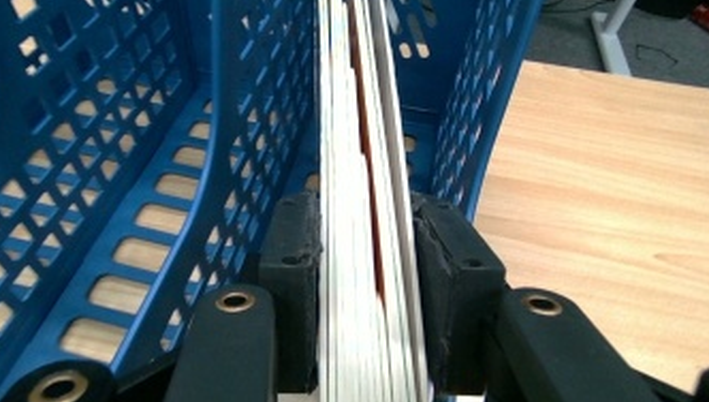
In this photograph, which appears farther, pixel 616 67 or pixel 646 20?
pixel 646 20

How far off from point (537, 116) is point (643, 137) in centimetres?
7.1

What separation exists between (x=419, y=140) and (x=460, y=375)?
0.22 meters

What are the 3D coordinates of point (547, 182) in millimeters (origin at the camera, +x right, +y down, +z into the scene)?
(116, -11, 289)

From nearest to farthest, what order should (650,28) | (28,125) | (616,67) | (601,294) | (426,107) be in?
(28,125) → (601,294) → (426,107) → (616,67) → (650,28)

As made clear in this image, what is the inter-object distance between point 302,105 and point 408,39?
7.0 cm

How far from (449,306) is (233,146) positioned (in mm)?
113

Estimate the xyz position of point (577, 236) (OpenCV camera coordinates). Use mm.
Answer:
(123, 20, 265)

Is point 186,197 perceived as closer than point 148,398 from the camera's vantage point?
No

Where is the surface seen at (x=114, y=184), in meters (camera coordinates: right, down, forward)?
(-0.127, -0.009, 0.236)

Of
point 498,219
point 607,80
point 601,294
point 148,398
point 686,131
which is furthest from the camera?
point 607,80

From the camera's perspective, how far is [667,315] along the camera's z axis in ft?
0.78

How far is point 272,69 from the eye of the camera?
19.0cm

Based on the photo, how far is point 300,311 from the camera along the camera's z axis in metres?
0.08

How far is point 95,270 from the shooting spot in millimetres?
219

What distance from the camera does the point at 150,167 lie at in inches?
10.36

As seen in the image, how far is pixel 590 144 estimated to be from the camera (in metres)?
0.32

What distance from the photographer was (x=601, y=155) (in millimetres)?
310

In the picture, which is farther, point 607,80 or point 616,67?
point 616,67

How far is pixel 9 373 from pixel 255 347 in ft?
0.63

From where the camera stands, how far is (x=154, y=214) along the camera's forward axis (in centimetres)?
24.5

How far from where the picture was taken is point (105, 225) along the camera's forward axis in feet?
0.77

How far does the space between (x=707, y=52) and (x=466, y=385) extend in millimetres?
1989
